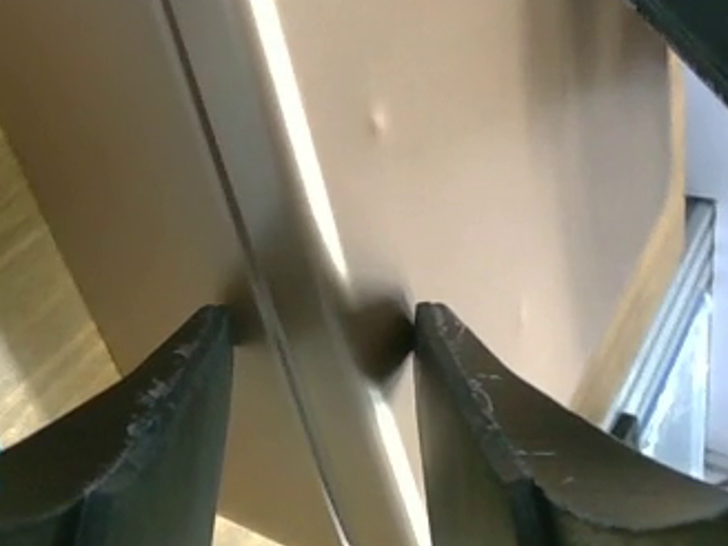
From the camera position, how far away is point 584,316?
236 mm

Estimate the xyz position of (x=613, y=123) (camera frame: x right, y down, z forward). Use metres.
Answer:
(0.068, -0.041, 0.236)

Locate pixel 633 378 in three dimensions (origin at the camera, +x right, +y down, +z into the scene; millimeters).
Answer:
(172, 67, 566)

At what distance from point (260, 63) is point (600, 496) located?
0.073 metres

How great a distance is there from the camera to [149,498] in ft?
0.269

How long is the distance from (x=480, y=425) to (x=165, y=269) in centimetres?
8.0

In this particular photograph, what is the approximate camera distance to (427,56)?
0.150 meters

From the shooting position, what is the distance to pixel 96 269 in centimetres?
16.8

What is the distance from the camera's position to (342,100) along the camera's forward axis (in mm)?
131

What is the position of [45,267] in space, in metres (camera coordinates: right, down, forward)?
(-0.063, -0.001, 0.170)

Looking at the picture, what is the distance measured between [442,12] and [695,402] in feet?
2.151

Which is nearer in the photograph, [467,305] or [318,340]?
[318,340]

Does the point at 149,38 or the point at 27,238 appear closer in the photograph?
the point at 149,38

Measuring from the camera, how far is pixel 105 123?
138mm

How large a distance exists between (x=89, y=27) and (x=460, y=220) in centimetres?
7.8

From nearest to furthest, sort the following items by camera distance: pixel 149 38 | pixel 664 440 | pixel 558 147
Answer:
1. pixel 149 38
2. pixel 558 147
3. pixel 664 440

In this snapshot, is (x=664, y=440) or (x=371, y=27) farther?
(x=664, y=440)

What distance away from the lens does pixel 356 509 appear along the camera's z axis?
0.170 m

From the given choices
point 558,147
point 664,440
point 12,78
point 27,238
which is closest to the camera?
point 12,78

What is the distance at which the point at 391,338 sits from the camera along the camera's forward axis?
152 millimetres

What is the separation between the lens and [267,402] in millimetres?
163

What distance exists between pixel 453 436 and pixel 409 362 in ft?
0.184
